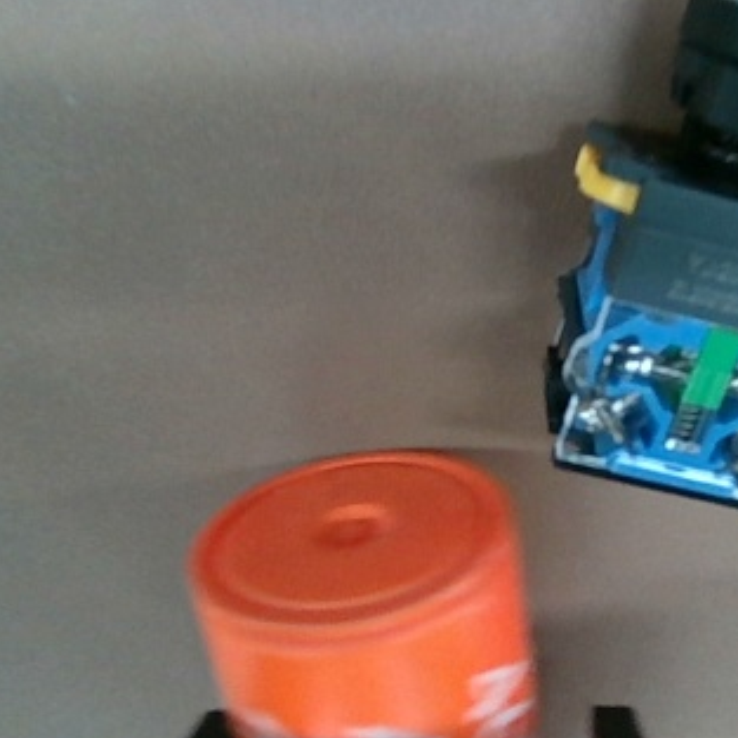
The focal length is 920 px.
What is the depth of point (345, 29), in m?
0.124
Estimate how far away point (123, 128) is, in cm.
12.9
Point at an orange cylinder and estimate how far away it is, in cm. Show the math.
Position in the image: (359, 583)
Opposite edges: (237, 734), (534, 696)
Size in the image = √((534 - 237)² + (734 - 696)²) = 299 px
Actual size ≈ 4.0 cm
Depth = focal length · actual size / size in the image = 920 · 4.0 / 299 = 12.3 cm
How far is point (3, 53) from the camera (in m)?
0.125
